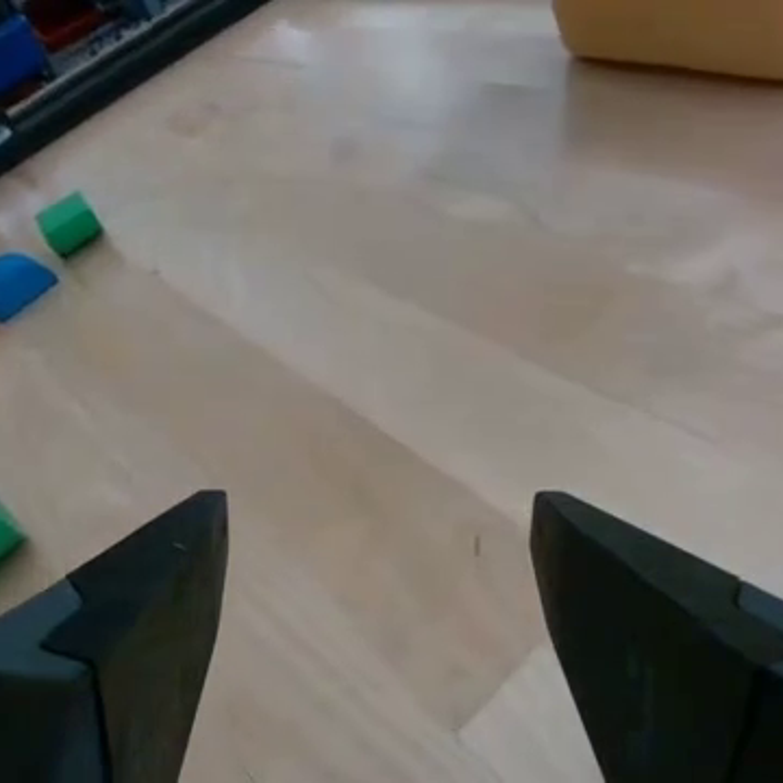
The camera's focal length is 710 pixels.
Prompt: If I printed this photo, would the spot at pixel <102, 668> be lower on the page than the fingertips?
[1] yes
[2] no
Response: 1

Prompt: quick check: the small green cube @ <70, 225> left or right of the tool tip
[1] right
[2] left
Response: 2

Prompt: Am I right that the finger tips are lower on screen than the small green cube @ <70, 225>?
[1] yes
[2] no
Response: 1

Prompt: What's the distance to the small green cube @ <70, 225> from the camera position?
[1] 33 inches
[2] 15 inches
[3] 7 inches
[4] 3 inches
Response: 2

